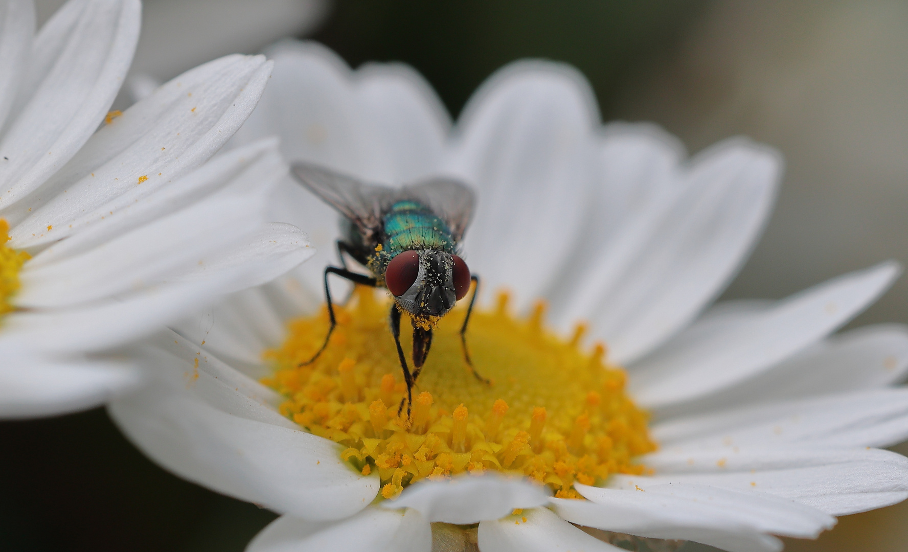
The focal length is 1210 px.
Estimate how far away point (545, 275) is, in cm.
6.5
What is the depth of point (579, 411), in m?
0.052
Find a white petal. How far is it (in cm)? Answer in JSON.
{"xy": [691, 513], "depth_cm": 4.0}
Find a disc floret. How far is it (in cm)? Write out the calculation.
Position in the image: (455, 408)
Endpoints: (267, 377), (645, 427)
Size in the image = √((645 - 267)² + (427 - 377)²) = 381 px
Real size ≈ 1.6 cm
Depth = focal length · real size / size in the image = 1210 · 1.6 / 381 = 5.1 cm
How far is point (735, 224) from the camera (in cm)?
6.2
